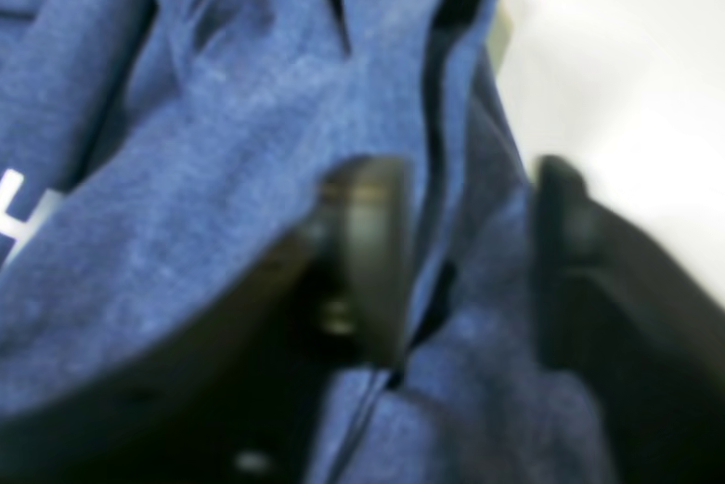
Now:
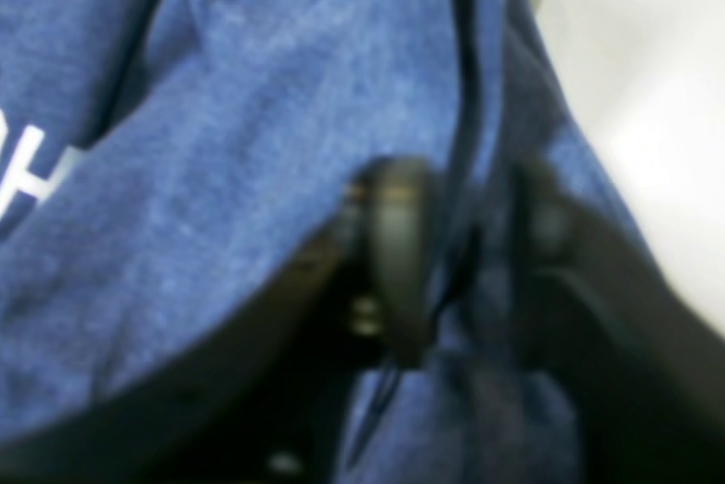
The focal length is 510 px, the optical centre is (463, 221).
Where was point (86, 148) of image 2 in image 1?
[66, 192]
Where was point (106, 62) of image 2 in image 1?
[85, 109]
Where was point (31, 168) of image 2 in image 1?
[10, 211]
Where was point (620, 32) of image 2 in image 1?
[567, 94]
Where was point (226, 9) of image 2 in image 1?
[208, 66]
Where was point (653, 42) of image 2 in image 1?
[596, 103]
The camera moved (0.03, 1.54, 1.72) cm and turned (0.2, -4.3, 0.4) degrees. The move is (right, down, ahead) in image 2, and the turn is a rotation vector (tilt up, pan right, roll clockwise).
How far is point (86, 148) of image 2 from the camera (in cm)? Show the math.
In image 1: (66, 192)
Lens distortion: small
Without the rotation = (66, 192) rotated by (-0.2, 4.3, -0.4) degrees = (124, 198)
Parallax in y = 198 − 148 = 50 px
Pixels from centre = 198 − 221 = -23 px
Depth = (focal length × move down − pixels from centre × move ahead) / parallax = (510 × 1.54 − (-23) × 1.72) / 50 = (785.4 − (-39.56)) / 50 = 824.96 / 50 = 16.5 cm
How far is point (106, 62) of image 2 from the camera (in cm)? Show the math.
In image 1: (85, 109)
Lens distortion: small
Without the rotation = (85, 109) rotated by (-0.2, 4.3, -0.4) degrees = (141, 119)
Parallax in y = 119 − 62 = 57 px
Pixels from centre = 119 − 221 = -102 px
Depth = (focal length × move down − pixels from centre × move ahead) / parallax = (510 × 1.54 − (-102) × 1.72) / 57 = (785.4 − (-175.44)) / 57 = 960.84 / 57 = 16.9 cm
